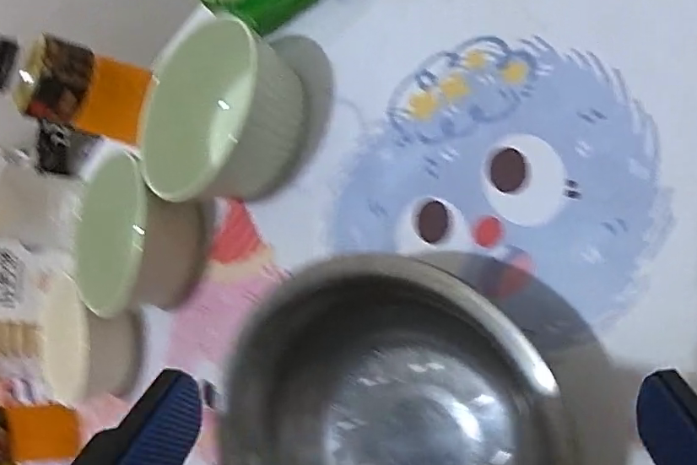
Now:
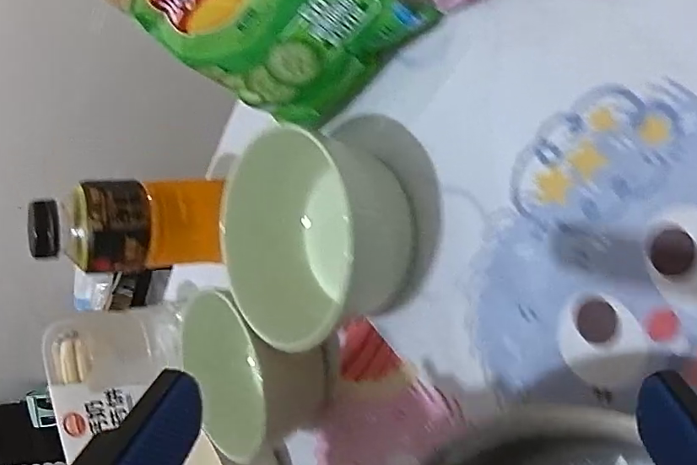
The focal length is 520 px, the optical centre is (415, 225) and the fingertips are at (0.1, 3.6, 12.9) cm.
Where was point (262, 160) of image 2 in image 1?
[198, 45]
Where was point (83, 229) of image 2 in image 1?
[32, 73]
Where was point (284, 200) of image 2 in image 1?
[207, 85]
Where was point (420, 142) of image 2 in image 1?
[329, 60]
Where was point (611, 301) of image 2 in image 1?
[448, 206]
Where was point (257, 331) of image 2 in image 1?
[149, 183]
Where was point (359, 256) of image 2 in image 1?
[250, 120]
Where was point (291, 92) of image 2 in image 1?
out of view
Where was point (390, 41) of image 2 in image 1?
out of view
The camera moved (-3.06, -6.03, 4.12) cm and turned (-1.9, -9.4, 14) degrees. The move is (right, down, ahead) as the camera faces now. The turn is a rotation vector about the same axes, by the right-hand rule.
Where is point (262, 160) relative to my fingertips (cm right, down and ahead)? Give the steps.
Match in image 1: (198, 45)
Lens distortion: too large to triangulate
Depth by eye ≈ 28.7 cm
Right of the camera ≈ -8.8 cm
Down from the camera ≈ -3.7 cm
Offset = (right, down, depth) - fingertips = (-8.8, -3.7, 28.7) - (0.1, 3.6, 12.9) = (-8.9, -7.3, 15.8) cm
Would closing now pinch that exact spot? no
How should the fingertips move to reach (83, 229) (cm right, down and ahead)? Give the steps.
Match in image 1: (32, 73)
Lens distortion: too large to triangulate
Depth by eye ≈ 28.7 cm
Right of the camera ≈ -21.5 cm
Down from the camera ≈ 0.3 cm
Offset = (right, down, depth) - fingertips = (-21.5, 0.3, 28.7) - (0.1, 3.6, 12.9) = (-21.6, -3.3, 15.8) cm
Would closing now pinch that exact spot? no
